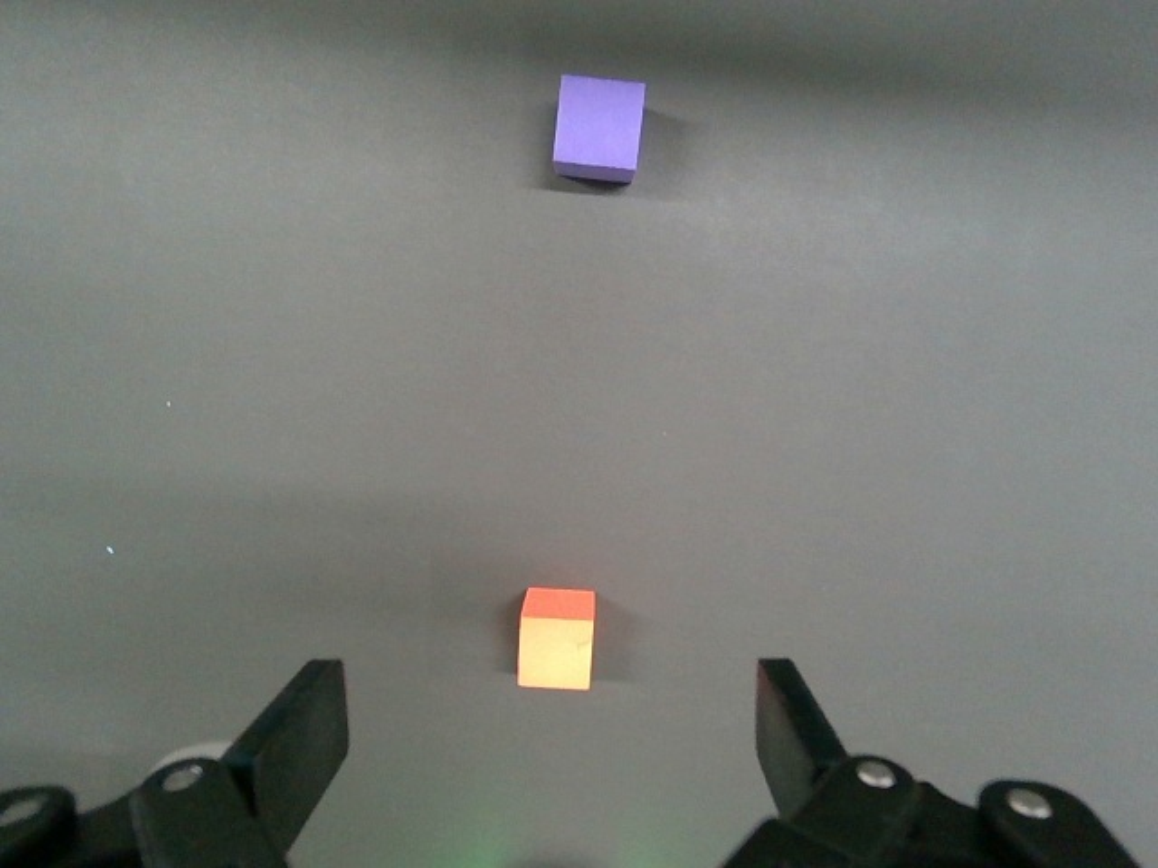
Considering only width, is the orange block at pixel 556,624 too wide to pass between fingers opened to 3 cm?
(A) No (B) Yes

(B) Yes

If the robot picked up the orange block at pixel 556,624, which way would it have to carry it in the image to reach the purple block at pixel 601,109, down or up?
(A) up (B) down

(A) up

